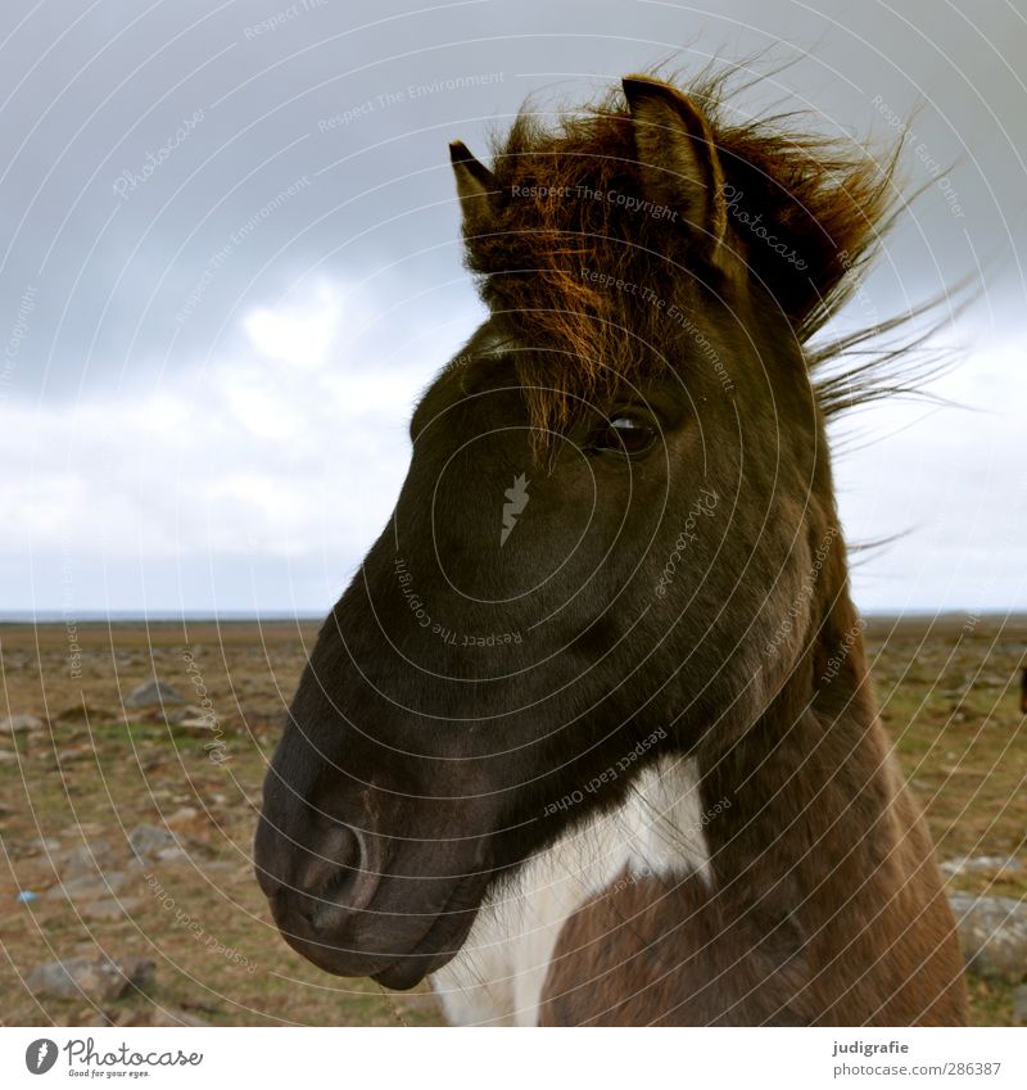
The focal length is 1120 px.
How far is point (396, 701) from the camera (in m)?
1.566
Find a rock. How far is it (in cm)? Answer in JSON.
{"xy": [90, 978], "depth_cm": 284.4}
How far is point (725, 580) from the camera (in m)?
1.676
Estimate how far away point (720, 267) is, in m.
1.732
